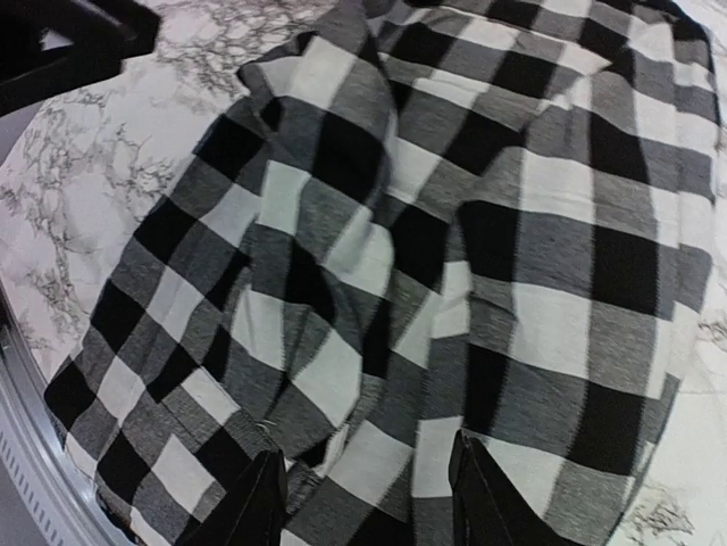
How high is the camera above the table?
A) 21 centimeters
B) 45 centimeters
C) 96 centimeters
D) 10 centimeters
A
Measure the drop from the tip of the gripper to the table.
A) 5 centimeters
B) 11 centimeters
B
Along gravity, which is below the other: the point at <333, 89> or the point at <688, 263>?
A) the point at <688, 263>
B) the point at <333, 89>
A
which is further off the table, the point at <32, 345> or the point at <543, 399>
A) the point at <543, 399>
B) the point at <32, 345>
A
